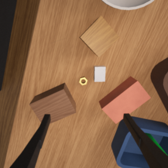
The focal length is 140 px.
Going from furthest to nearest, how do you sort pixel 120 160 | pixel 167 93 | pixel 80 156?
pixel 80 156, pixel 120 160, pixel 167 93

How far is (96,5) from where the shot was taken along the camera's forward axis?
8.17 inches

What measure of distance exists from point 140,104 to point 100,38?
13.0cm

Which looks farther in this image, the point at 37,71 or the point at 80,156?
the point at 80,156

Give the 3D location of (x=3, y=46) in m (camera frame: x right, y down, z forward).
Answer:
(-0.495, -0.232, 0.830)

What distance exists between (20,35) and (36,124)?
0.803 metres

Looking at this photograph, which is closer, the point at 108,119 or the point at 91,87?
the point at 91,87

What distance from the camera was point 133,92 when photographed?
0.741 ft

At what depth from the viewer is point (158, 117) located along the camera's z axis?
0.917ft

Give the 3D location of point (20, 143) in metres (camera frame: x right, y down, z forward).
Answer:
(-0.131, 0.122, 0.277)

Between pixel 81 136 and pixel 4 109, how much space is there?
98.2cm

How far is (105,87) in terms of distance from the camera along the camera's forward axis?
9.87 inches

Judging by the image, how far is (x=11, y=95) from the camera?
1012 millimetres

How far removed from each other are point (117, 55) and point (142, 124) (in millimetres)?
135

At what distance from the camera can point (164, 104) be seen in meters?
0.262

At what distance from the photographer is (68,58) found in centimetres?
23.0

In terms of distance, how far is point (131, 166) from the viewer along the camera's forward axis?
0.872 feet

